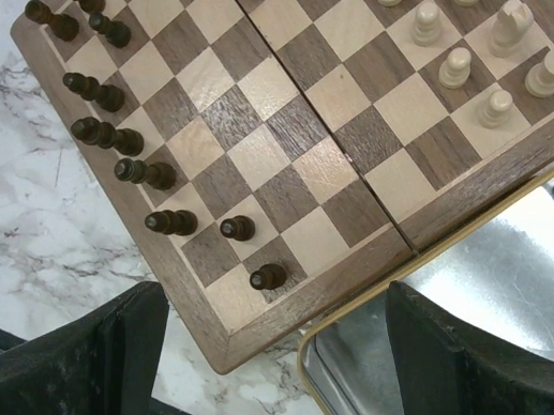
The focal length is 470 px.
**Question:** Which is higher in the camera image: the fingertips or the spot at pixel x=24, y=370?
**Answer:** The fingertips.

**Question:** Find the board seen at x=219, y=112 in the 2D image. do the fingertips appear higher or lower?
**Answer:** Lower.

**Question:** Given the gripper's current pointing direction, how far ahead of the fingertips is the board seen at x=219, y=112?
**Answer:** About 6.4 inches.

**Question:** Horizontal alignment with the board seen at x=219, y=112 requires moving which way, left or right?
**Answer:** Left.

